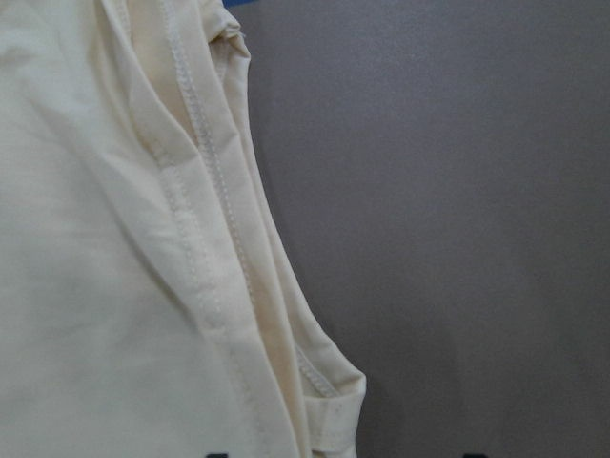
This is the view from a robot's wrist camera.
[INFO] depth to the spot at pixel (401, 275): 0.179 meters.
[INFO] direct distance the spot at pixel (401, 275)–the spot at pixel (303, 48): 0.115 meters.
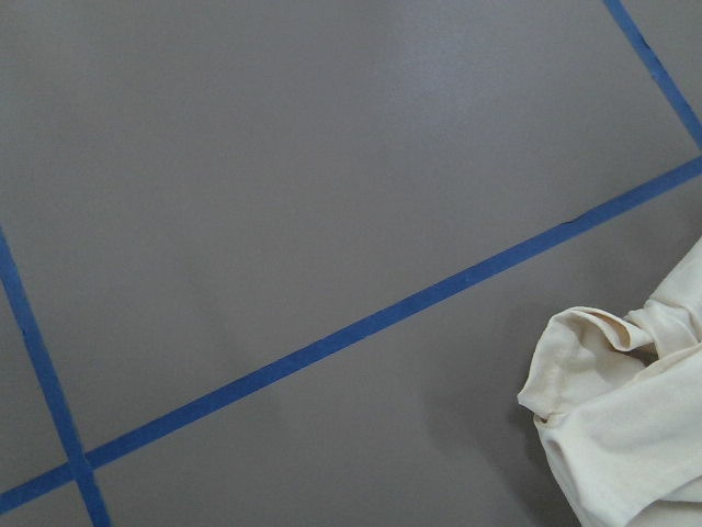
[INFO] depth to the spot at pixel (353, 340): 0.282 meters.
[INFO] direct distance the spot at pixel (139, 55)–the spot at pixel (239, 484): 0.257 meters.
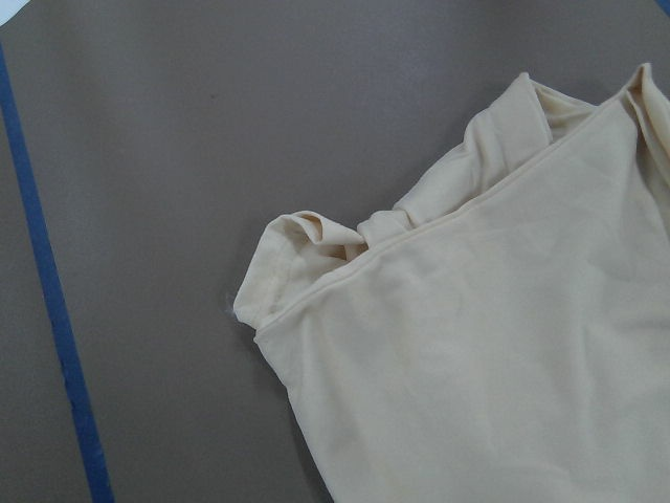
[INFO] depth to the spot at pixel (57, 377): 0.249 meters.
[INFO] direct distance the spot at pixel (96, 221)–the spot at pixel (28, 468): 0.130 meters.
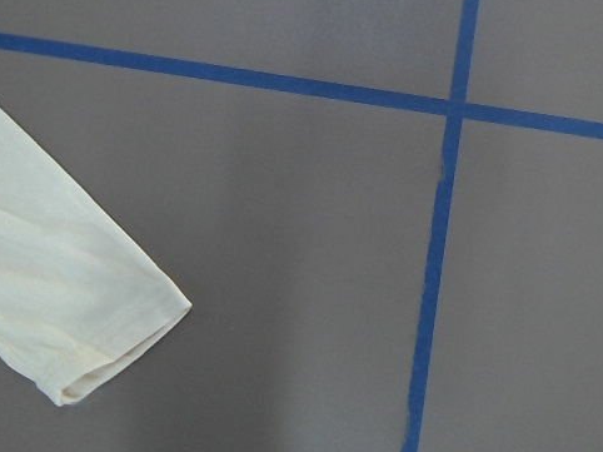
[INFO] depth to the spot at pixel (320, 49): 0.352 meters.
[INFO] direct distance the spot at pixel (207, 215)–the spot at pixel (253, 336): 0.077 meters.
